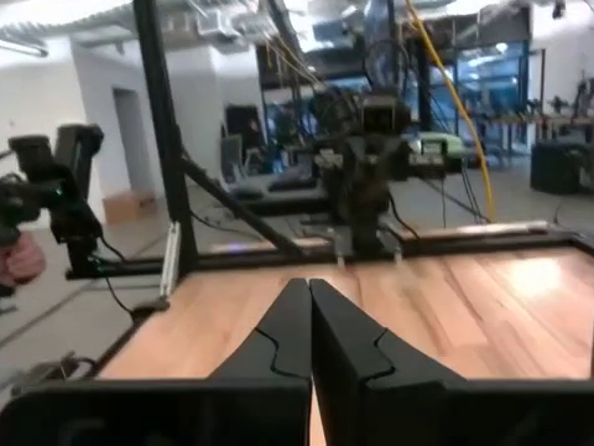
Estimate the distance between the camera and the point at (198, 265). I need it in m.

approximately 0.80 m

Estimate the camera's range to the point at (209, 39). I need it in m.

approximately 4.58 m

Give me the range from the camera to the controller at (6, 242). I need it in m.

approximately 0.52 m

Quick one: depth of the point at (277, 203), in m?

approximately 1.20 m

What's the distance to the point at (3, 117) from the camera position, in m?

approximately 4.45 m

Which lies at the greater depth: the point at (274, 262) or the point at (545, 176)?

the point at (545, 176)

Does the point at (551, 205) lie beyond 9 m of the camera? (yes/no)

no

